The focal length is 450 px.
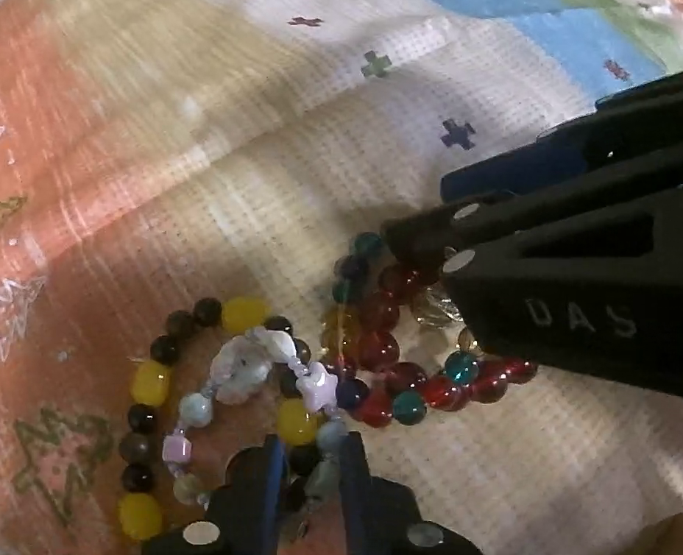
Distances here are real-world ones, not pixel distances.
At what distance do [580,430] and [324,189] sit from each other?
123mm

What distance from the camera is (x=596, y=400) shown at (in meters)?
0.132

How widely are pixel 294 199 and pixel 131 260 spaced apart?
0.064 meters

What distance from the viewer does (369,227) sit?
16.0cm

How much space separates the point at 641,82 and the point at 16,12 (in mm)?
488

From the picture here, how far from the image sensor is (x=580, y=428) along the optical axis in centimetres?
12.7

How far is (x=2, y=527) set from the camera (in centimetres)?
10.1

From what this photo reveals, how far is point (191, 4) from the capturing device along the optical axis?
0.245 m

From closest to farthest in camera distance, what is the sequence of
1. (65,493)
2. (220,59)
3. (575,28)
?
(65,493) → (220,59) → (575,28)

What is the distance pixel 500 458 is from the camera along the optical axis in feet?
0.406

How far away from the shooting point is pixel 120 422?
124 mm

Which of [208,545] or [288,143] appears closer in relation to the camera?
[208,545]

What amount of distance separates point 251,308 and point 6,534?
0.116 m

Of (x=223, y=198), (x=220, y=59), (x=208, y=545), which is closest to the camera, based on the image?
(x=208, y=545)

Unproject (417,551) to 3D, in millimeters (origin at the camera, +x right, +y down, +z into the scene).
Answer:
(15, 48, 70)

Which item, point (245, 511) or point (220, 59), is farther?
point (220, 59)

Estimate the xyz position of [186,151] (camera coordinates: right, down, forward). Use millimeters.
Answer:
(-64, -55, 178)

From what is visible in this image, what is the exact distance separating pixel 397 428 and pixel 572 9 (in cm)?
31.6

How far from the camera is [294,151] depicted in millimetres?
175

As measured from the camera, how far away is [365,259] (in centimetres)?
15.4

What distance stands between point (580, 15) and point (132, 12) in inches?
12.17

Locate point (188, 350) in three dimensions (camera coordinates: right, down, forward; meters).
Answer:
(-0.049, 0.023, 0.138)

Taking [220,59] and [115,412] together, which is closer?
[115,412]
